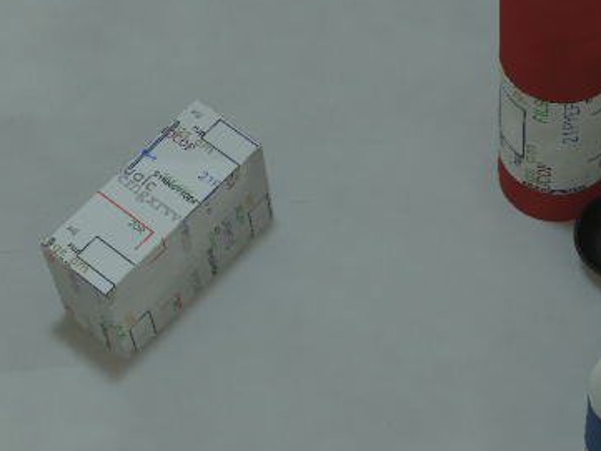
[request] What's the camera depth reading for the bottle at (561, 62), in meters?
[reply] That's 1.33 m.
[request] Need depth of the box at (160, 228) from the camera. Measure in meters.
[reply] Its depth is about 1.41 m.
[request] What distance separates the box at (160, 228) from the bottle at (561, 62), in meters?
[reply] It comes to 0.30 m.
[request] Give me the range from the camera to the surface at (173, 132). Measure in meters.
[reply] That's 1.45 m.
